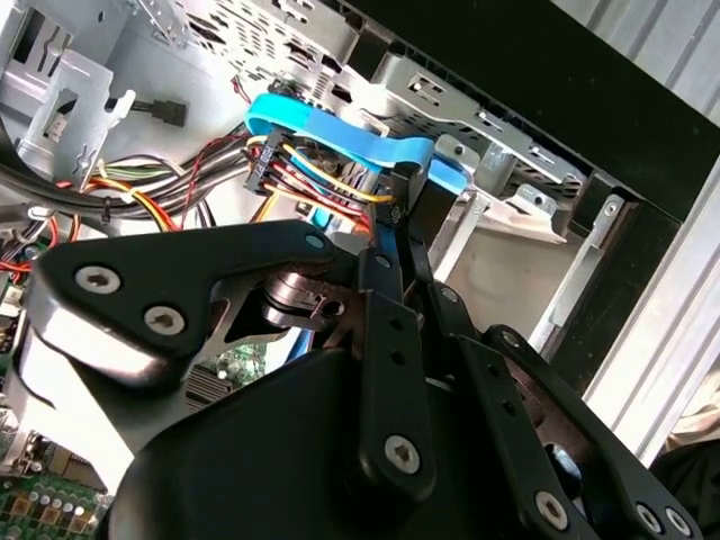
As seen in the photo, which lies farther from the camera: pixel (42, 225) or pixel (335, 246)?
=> Pixel (42, 225)
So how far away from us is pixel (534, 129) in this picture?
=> ~0.144 metres
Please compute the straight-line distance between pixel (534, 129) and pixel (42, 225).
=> ~0.263 metres
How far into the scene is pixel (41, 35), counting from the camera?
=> ~0.251 metres
